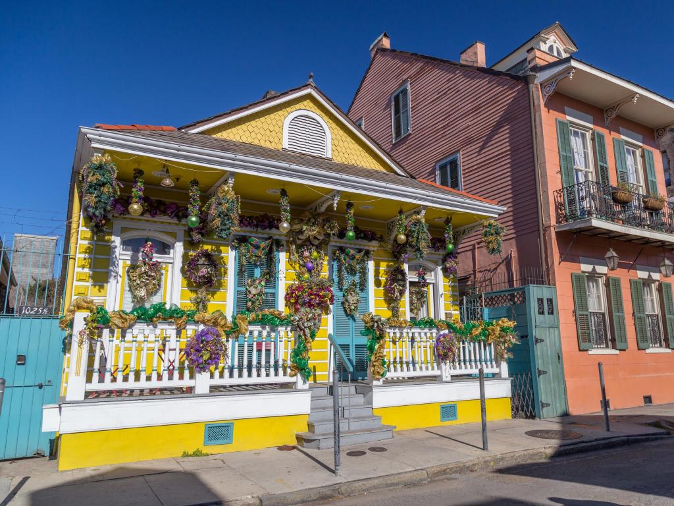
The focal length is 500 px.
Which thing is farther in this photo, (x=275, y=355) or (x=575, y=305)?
(x=575, y=305)

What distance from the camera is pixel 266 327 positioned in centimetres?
801

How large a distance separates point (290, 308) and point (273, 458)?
10.8 ft

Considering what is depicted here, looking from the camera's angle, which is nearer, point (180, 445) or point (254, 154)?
point (180, 445)

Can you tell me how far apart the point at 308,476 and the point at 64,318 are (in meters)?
4.02

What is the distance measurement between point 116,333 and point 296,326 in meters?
2.64

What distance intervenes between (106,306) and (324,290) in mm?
3769

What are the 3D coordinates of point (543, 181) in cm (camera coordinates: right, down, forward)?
(508, -176, 1231)

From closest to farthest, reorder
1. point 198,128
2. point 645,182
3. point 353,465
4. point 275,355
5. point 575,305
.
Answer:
point 353,465
point 275,355
point 198,128
point 575,305
point 645,182

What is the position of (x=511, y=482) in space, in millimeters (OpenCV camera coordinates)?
(2118, 2780, 6059)

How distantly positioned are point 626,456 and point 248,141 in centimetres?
891

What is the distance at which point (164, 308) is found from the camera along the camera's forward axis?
7.37 meters

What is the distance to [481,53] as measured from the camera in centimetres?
1669

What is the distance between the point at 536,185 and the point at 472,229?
6.79 feet

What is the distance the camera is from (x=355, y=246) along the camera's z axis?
35.2ft

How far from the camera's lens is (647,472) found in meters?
6.43

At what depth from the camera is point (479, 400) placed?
10.1 meters

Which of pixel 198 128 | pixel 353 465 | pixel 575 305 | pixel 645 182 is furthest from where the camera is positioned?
pixel 645 182

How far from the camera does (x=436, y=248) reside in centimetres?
1180

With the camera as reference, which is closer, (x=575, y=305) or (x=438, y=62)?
(x=575, y=305)

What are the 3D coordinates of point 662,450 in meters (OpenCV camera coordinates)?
(5.20, 3.15, 7.99)

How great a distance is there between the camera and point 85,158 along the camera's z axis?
320 inches

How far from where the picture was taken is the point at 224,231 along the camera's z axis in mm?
8078
